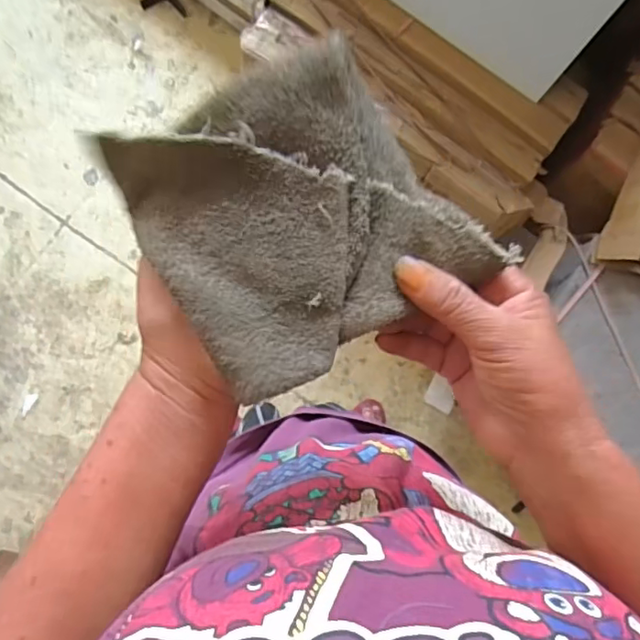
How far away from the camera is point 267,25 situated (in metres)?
1.066

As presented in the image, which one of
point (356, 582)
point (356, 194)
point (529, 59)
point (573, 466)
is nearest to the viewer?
point (356, 582)

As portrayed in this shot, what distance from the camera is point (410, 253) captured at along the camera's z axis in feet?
0.965

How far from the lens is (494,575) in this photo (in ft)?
0.743

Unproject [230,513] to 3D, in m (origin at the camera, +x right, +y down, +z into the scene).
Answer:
(-0.055, 0.118, 0.345)

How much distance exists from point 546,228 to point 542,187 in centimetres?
9.7

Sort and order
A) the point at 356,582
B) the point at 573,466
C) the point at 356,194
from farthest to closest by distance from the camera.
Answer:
the point at 356,194 > the point at 573,466 > the point at 356,582

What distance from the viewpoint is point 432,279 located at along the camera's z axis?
281 mm

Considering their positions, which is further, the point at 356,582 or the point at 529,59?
the point at 529,59

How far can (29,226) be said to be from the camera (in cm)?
125.1

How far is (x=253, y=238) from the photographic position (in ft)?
0.955

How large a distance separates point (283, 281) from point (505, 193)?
3.042ft

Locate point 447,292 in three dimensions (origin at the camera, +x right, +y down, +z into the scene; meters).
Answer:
(0.062, -0.013, 0.275)

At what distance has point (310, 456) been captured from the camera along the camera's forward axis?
381 mm

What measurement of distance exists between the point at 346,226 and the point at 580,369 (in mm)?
980

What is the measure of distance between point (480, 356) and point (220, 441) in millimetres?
140

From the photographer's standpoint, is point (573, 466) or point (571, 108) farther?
point (571, 108)

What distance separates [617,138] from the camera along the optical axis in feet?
3.697

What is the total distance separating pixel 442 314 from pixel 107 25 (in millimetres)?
1371

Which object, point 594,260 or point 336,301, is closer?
point 336,301

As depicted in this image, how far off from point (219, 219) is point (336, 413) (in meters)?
0.231

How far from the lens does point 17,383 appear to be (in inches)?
46.67

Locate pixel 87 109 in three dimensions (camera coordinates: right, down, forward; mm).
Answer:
(-534, -484, 1301)
